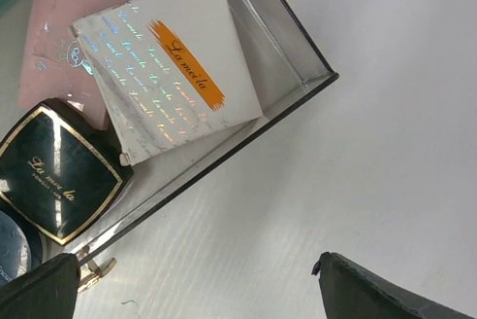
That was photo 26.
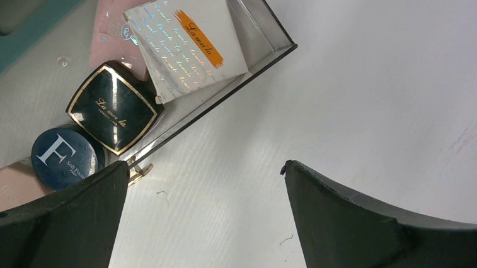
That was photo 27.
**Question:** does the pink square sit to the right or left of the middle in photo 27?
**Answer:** left

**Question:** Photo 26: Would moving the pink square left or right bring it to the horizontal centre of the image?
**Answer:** right

